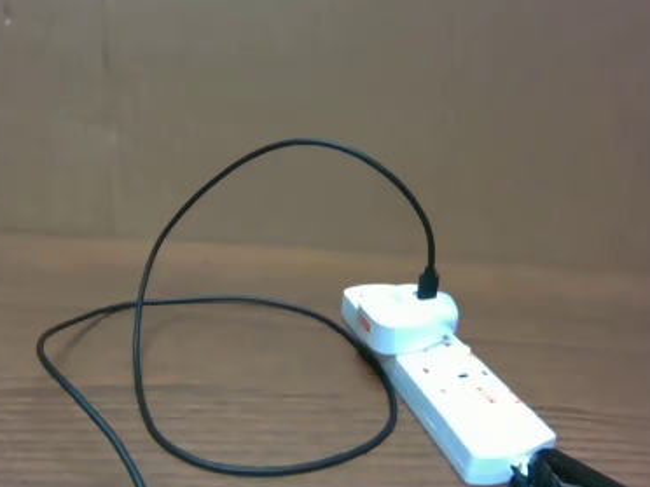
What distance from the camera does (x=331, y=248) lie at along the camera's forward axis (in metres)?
0.63

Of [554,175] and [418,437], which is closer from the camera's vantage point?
[418,437]

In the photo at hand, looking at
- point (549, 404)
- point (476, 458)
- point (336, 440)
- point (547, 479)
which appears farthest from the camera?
point (549, 404)

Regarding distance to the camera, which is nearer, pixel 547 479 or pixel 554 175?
pixel 547 479

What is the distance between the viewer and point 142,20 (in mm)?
537

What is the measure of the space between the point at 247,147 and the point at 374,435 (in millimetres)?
335

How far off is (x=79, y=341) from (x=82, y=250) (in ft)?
0.57

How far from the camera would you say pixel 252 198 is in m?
0.61

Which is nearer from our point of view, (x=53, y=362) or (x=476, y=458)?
(x=476, y=458)

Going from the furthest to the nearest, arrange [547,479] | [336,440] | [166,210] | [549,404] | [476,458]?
1. [166,210]
2. [549,404]
3. [336,440]
4. [476,458]
5. [547,479]

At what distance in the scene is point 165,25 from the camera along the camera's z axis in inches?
21.26

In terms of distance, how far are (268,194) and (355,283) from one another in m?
0.14

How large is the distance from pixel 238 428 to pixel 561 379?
0.822ft

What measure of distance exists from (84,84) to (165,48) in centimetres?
9.2

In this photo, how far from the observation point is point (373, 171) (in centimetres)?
60.8

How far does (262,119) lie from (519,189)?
27.7 cm

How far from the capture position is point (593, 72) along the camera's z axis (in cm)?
58.4

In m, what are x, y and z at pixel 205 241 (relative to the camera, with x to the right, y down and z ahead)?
(-0.133, -0.002, 0.617)

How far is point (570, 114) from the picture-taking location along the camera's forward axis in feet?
1.96

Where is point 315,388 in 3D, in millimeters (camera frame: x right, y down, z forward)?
(-8, 103, 403)

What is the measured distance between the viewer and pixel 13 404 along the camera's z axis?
0.35m

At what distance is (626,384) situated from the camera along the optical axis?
45.1 cm

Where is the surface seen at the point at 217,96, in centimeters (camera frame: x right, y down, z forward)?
(-10.9, -14.7, 56.8)
